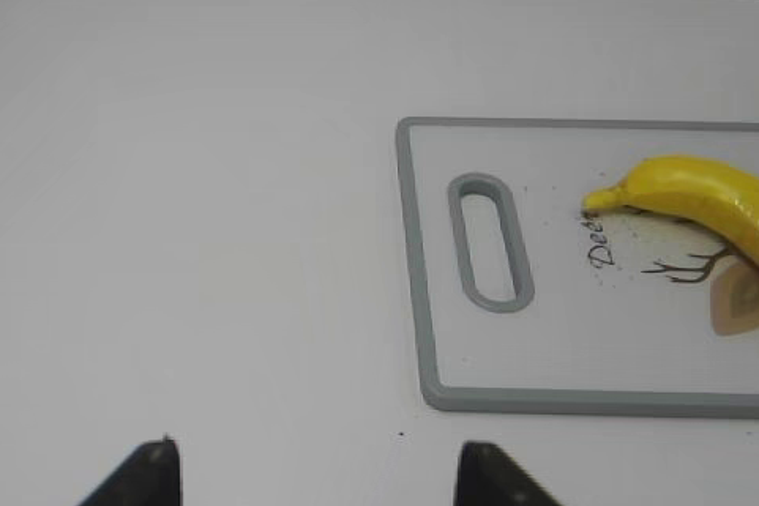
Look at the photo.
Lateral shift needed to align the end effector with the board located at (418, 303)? 0.059 m right.
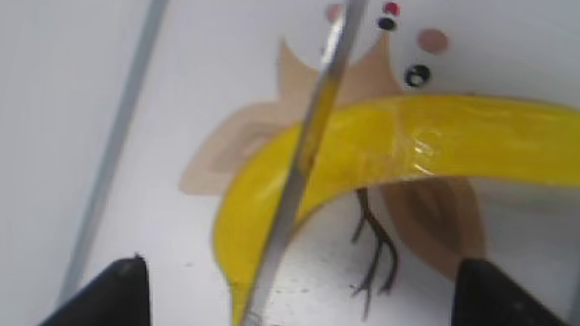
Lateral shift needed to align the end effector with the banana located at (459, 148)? 0.064 m right.
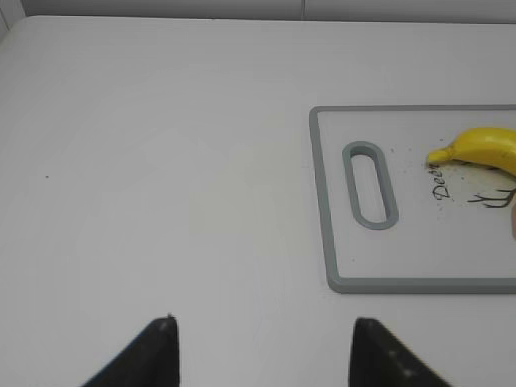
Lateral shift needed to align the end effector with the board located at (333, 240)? 0.061 m right.
